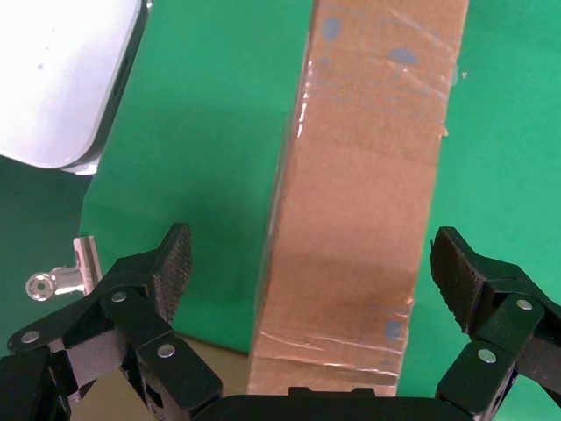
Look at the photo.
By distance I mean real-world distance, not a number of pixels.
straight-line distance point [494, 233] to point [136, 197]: 15 inches
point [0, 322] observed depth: 52 inches
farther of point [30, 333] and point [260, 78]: point [260, 78]
